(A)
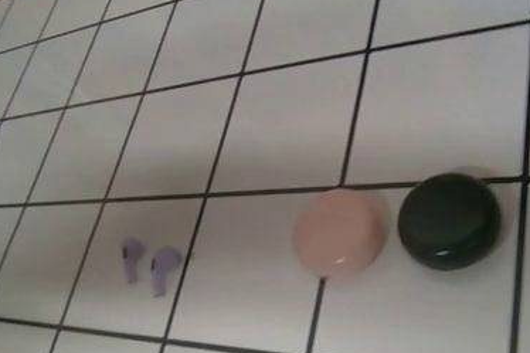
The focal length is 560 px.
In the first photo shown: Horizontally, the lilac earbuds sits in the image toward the left.
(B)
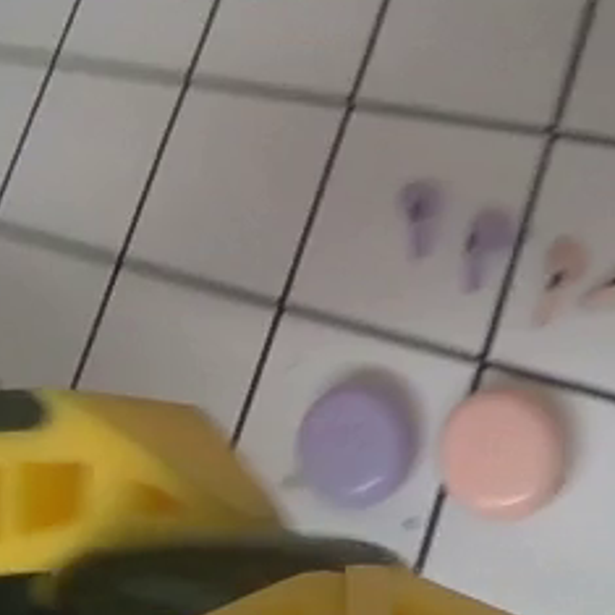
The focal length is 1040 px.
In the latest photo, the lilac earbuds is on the right.
